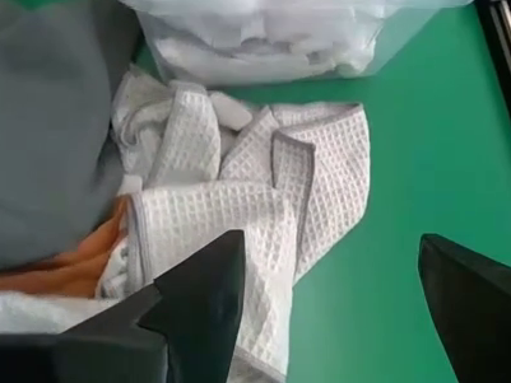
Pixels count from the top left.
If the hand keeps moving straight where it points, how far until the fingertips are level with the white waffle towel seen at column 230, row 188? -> 197 mm
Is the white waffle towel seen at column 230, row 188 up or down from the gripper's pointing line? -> down
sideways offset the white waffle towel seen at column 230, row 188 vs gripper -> left 63 mm
